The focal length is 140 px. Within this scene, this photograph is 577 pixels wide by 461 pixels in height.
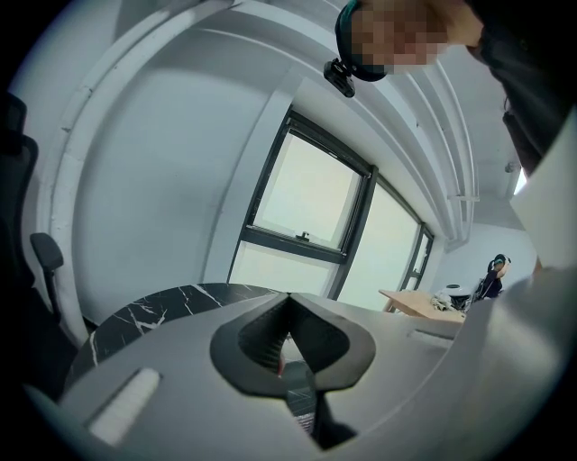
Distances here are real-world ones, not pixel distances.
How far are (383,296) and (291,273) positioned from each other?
5.423 feet

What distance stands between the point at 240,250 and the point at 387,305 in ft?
4.155

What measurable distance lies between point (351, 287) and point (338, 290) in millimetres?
321

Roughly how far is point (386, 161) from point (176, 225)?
1.456 meters

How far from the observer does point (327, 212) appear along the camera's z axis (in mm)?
1074

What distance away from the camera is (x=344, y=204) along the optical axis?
112.6cm

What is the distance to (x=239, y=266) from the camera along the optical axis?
0.876 metres

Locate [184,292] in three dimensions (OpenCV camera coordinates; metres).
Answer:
(-0.332, 0.209, 0.349)

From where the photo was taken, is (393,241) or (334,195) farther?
(393,241)

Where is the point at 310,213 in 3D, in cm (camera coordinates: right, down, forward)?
(17.4, -10.4, 102.4)

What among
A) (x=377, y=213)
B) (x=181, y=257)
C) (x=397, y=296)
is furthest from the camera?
(x=377, y=213)

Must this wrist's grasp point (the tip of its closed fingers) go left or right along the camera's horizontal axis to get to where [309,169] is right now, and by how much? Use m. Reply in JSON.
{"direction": "right", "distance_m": 0.155}

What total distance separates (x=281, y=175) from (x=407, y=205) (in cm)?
172.0

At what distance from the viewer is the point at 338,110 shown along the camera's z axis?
2.148ft

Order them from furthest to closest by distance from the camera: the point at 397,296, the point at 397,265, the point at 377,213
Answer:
1. the point at 397,265
2. the point at 377,213
3. the point at 397,296

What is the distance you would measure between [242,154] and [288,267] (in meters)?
0.816

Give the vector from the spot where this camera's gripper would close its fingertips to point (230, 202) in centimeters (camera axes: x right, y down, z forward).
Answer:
(-22.2, -14.8, 36.8)

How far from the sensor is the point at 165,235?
40.9 centimetres

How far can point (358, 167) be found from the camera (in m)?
1.015

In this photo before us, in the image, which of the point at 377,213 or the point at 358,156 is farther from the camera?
the point at 377,213

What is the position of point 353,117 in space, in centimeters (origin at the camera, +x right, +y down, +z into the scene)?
(41.3, -69.1, 66.1)

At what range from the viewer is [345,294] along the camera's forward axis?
1287 mm

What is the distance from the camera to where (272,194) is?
0.905 meters

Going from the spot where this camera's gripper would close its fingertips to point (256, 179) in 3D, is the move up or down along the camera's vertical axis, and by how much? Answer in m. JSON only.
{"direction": "up", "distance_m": 0.238}

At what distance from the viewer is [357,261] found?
126.1 cm

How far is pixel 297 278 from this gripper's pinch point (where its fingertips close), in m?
1.011

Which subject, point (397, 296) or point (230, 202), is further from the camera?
point (397, 296)
